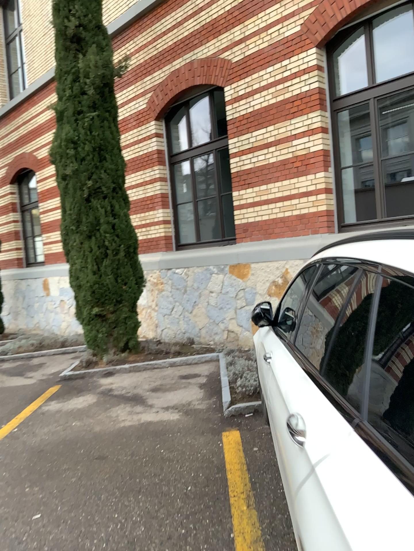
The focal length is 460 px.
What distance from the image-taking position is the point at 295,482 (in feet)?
4.72

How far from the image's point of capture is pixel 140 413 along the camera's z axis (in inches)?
183

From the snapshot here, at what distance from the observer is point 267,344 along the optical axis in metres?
2.51

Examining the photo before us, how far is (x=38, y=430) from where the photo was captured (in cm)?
445

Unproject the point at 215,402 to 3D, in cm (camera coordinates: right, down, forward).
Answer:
(10, 138, 477)

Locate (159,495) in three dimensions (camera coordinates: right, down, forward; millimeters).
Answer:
(-298, 1446, 2943)

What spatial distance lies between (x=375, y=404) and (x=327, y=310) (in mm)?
666

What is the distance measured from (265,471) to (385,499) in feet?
8.35

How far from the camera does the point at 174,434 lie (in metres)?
3.96

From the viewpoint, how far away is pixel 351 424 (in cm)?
111

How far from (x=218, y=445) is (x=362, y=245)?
101 inches

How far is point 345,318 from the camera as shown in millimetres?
1376

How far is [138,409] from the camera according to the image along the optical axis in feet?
15.7

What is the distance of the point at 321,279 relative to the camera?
6.18ft

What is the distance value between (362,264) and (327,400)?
41cm

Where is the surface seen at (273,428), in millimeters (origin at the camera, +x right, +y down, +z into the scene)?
(281, 660, 1908)

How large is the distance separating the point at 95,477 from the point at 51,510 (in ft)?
1.38
